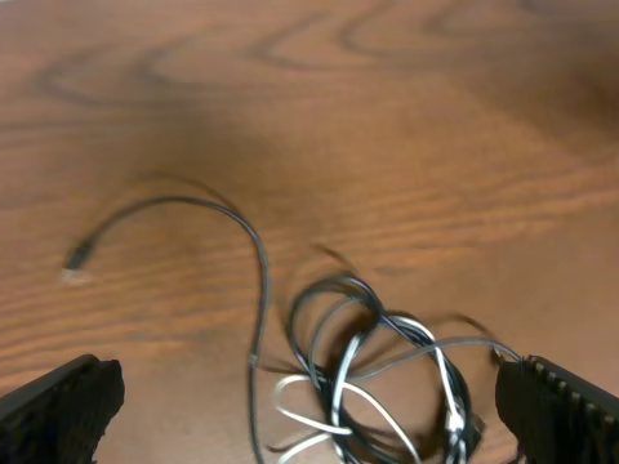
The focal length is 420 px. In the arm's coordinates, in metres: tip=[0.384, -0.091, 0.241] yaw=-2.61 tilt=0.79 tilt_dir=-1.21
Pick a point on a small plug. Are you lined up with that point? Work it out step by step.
Small plug: pixel (79, 257)
Spot straight below the gripper: (253, 372)
Offset right in the picture: about -0.143 m
Offset up in the picture: about 0.085 m
Picture right, in the arm's axes = (cos(yaw), sin(yaw)) = (cos(-2.61), sin(-2.61)) = (-0.862, -0.507)
Picture up, in the arm's axes = (-sin(yaw), cos(yaw)) = (0.507, -0.862)
Move = offset right * picture right + offset up * picture up = -0.143 * (-0.862, -0.507) + 0.085 * (0.507, -0.862) = (0.166, -0.001) m
Target = tip + move = (0.384, -0.091) + (0.166, -0.001) = (0.550, -0.092) m
Length of the move = sqrt(0.166^2 + (-0.001)^2) = 0.166 m
Lined up (within 0.02 m)? 0.166 >= 0.02, so no
